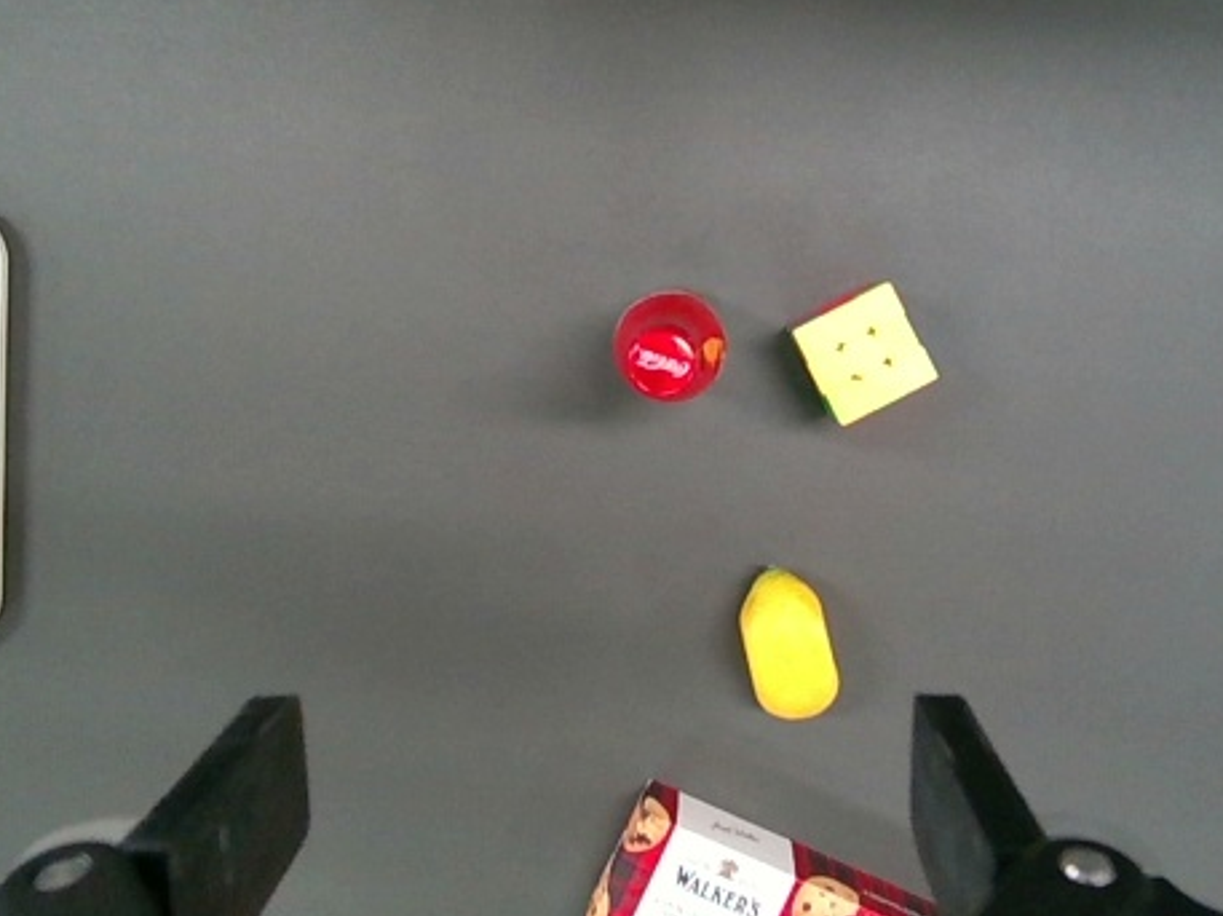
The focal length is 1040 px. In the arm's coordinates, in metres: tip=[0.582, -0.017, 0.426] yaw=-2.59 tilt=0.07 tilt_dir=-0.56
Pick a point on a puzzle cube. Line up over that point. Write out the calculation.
Puzzle cube: at (868, 360)
Spot straight below the gripper: (673, 400)
Error right in the image ≈ 0.101 m
Error up in the image ≈ 0.026 m
Image right, in the arm's axes = (cos(yaw), sin(yaw)) = (cos(-2.59), sin(-2.59)) = (-0.852, -0.524)
Image up, in the arm's axes = (-sin(yaw), cos(yaw)) = (0.524, -0.852)
Move = error right * image right + error up * image up = 0.101 * (-0.852, -0.524) + 0.026 * (0.524, -0.852) = (-0.072, -0.075) m
New position = tip + move = (0.582, -0.017) + (-0.072, -0.075) = (0.510, -0.092) m
Distance to move = sqrt((-0.072)^2 + (-0.075)^2) = 0.104 m
Lined up to begin with (within 0.02 m)? 0.104 >= 0.02, so no
